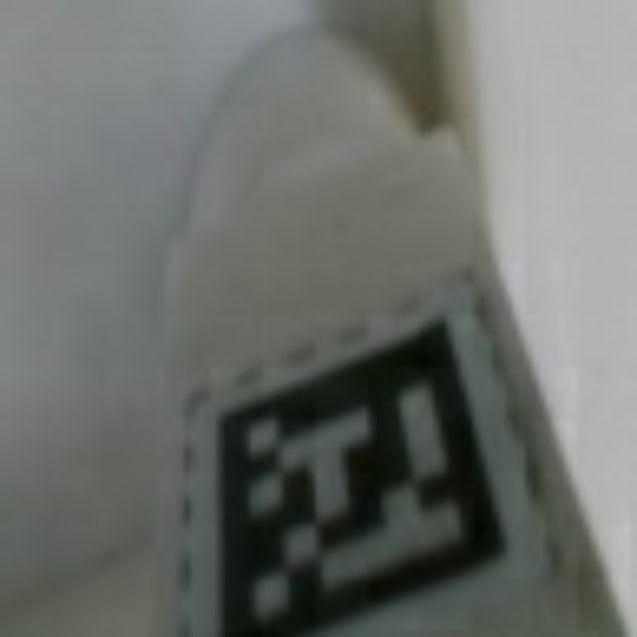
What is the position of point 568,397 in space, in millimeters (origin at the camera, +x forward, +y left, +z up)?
(122, -29, -5)

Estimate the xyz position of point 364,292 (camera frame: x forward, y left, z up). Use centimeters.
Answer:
(9.6, -0.4, 0.1)

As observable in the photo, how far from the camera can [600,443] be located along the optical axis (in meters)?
0.124

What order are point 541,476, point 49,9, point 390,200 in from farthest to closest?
1. point 49,9
2. point 390,200
3. point 541,476

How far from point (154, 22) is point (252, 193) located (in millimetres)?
27

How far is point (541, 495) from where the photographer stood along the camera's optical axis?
0.248 feet

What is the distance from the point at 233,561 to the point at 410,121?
0.058 metres

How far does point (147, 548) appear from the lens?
148 mm

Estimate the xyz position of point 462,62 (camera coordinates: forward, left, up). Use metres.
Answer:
(0.115, -0.016, 0.016)

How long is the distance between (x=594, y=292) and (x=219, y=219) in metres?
0.043

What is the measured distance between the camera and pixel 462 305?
91 millimetres

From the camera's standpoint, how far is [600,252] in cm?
11.8

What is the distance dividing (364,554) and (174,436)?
22 mm

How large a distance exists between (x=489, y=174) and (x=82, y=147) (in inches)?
2.14

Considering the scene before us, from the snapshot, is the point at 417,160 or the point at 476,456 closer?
the point at 476,456

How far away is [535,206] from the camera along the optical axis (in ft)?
0.380

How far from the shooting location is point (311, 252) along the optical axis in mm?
103

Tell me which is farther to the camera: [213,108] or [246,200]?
[213,108]

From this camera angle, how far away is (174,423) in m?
0.092

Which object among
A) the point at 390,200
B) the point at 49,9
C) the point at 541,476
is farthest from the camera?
the point at 49,9

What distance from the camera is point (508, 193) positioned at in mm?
115

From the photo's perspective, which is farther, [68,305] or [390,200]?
[68,305]

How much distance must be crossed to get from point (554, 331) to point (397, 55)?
0.102ft
